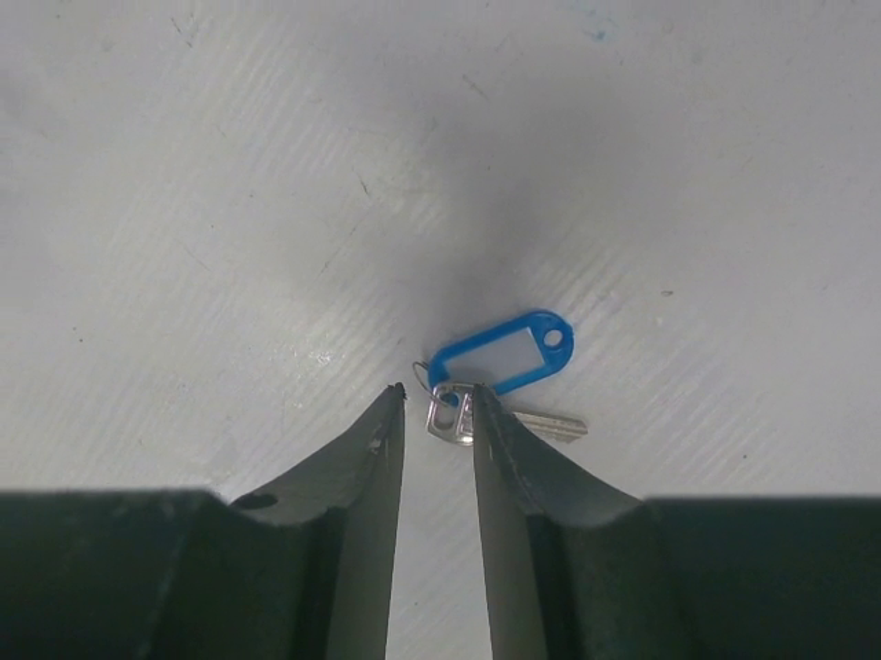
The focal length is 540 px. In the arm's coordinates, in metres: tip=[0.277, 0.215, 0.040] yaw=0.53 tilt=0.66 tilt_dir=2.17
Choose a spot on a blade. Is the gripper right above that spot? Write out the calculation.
Blade: pixel (554, 426)
Going straight down, the gripper lands at: (442, 373)
Error right in the picture ≈ 0.037 m
Error up in the picture ≈ -0.018 m
Picture right, in the arm's axes = (cos(yaw), sin(yaw)) = (cos(0.53), sin(0.53)) = (0.863, 0.506)
Picture up, in the arm's axes = (-sin(yaw), cos(yaw)) = (-0.506, 0.863)
Move = error right · picture right + error up · picture up = 0.037 · (0.863, 0.506) + (-0.018) · (-0.506, 0.863) = (0.041, 0.003) m
Goal = tip + move = (0.277, 0.215) + (0.041, 0.003) = (0.318, 0.218) m
Length of the move = √(0.041² + 0.003²) = 0.041 m
Lined up (within 0.02 m)? 0.041 ≥ 0.02, so no
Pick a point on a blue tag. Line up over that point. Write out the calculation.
Blue tag: pixel (503, 351)
Going straight down, the gripper lands at: (442, 373)
Error right in the picture ≈ 0.020 m
Error up in the picture ≈ 0.008 m
Picture right, in the arm's axes = (cos(yaw), sin(yaw)) = (cos(0.53), sin(0.53)) = (0.863, 0.506)
Picture up, in the arm's axes = (-sin(yaw), cos(yaw)) = (-0.506, 0.863)
Move = error right · picture right + error up · picture up = 0.020 · (0.863, 0.506) + 0.008 · (-0.506, 0.863) = (0.013, 0.017) m
Goal = tip + move = (0.277, 0.215) + (0.013, 0.017) = (0.290, 0.232) m
Length of the move = √(0.013² + 0.017²) = 0.021 m
Lined up already (within 0.02 m)? 0.021 ≥ 0.02, so no
